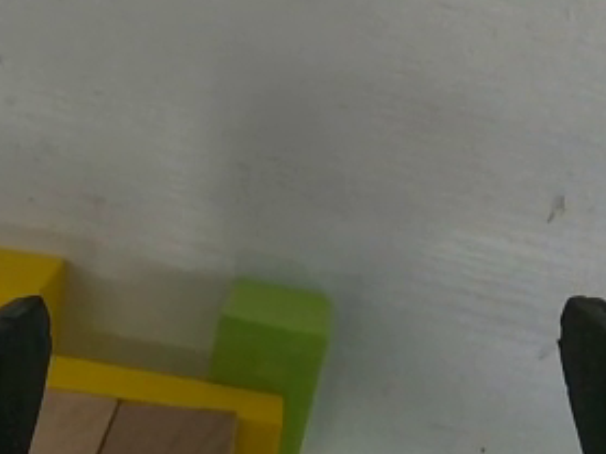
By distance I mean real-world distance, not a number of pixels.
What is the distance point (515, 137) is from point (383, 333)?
5.8 centimetres

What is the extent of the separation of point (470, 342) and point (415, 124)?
5.7 centimetres

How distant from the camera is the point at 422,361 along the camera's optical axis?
215 millimetres

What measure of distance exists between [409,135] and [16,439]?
0.356 ft

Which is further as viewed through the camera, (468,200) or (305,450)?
(305,450)

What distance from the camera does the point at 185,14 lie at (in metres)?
0.190

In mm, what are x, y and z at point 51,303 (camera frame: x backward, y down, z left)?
(-200, 18, 59)

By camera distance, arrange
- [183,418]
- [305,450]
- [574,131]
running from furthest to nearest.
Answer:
[305,450] → [574,131] → [183,418]

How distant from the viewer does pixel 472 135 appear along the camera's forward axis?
0.198m

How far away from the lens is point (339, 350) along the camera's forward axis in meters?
0.215

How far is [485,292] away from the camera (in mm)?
209

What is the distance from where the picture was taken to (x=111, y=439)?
168mm

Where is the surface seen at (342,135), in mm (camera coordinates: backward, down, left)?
(-198, -21, -9)

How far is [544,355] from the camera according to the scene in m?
0.214

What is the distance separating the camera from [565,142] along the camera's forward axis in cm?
19.8

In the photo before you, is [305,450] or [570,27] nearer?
[570,27]

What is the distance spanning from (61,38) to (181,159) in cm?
3.8

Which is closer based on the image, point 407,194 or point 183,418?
point 183,418

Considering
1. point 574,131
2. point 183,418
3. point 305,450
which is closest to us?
point 183,418

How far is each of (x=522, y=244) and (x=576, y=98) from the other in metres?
0.037

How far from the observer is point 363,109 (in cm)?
19.6

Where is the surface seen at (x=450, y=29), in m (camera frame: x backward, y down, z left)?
(-0.190, -0.045, -0.033)

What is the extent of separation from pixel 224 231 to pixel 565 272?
8.3 cm
